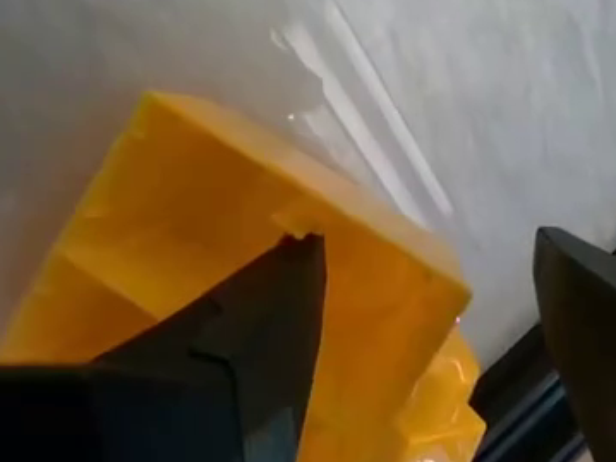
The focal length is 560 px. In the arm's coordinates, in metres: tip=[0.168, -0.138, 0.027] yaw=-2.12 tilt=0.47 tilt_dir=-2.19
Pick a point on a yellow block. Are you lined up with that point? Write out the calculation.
Yellow block: at (210, 210)
Where the gripper would land: (430, 257)
Offset right in the image ≈ -0.038 m
Offset up in the image ≈ 0.013 m
Image right, in the arm's axes = (cos(yaw), sin(yaw)) = (cos(-2.12), sin(-2.12)) = (-0.522, -0.853)
Image up, in the arm's axes = (-sin(yaw), cos(yaw)) = (0.853, -0.522)
Move = offset right · image right + offset up · image up = -0.038 · (-0.522, -0.853) + 0.013 · (0.853, -0.522) = (0.031, 0.026) m
New position = tip + move = (0.168, -0.138) + (0.031, 0.026) = (0.199, -0.112) m
Length of the move = √(0.031² + 0.026²) = 0.040 m
Lined up (within 0.02 m)? 0.040 ≥ 0.02, so no
